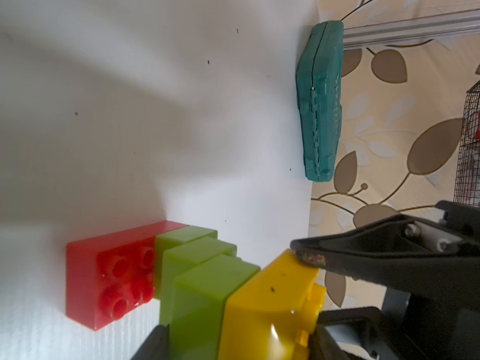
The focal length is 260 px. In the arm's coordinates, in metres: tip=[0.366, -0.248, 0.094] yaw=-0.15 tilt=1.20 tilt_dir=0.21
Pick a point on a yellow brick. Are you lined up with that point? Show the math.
Yellow brick: pixel (264, 330)
Going straight down, the gripper lands at: (240, 338)
Offset right in the image ≈ -0.014 m, after correcting for the viewing angle (in raw pixels, the point is right of the landing spot)
Offset up in the image ≈ 0.016 m
Image right, in the arm's axes = (cos(yaw), sin(yaw)) = (cos(-0.15), sin(-0.15)) = (0.989, -0.149)
Image up, in the arm's axes = (-sin(yaw), cos(yaw)) = (0.149, 0.989)
Move = offset right × image right + offset up × image up = -0.014 × (0.989, -0.149) + 0.016 × (0.149, 0.989) = (-0.011, 0.018) m
New position = tip + move = (0.366, -0.248) + (-0.011, 0.018) = (0.355, -0.230) m
Length of the move = √((-0.011)² + 0.018²) = 0.021 m
Lined up (within 0.02 m)? 0.021 ≥ 0.02, so no
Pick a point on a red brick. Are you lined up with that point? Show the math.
Red brick: pixel (111, 275)
Going straight down, the gripper lands at: (240, 338)
Offset right in the image ≈ -0.008 m
Offset up in the image ≈ 0.018 m
Image right, in the arm's axes = (cos(yaw), sin(yaw)) = (cos(-0.15), sin(-0.15)) = (0.989, -0.149)
Image up, in the arm's axes = (-sin(yaw), cos(yaw)) = (0.149, 0.989)
Move = offset right × image right + offset up × image up = -0.008 × (0.989, -0.149) + 0.018 × (0.149, 0.989) = (-0.005, 0.019) m
New position = tip + move = (0.366, -0.248) + (-0.005, 0.019) = (0.361, -0.229) m
Length of the move = √((-0.005)² + 0.019²) = 0.01965 m
Lined up (within 0.02 m)? 0.01965 < 0.02, so yes
